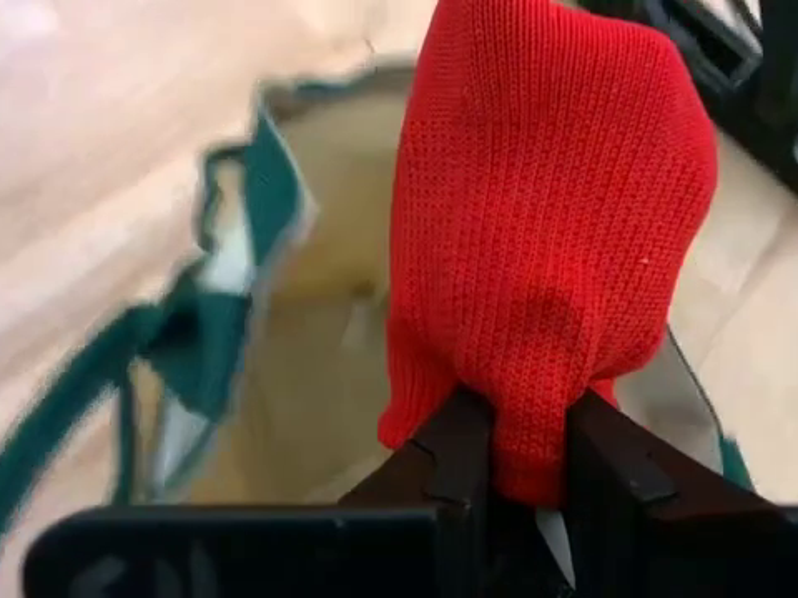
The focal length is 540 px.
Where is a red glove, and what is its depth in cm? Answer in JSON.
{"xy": [549, 218], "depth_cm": 9.5}
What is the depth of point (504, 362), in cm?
9.0
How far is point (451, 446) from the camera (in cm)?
7.3
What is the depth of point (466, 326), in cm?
9.3
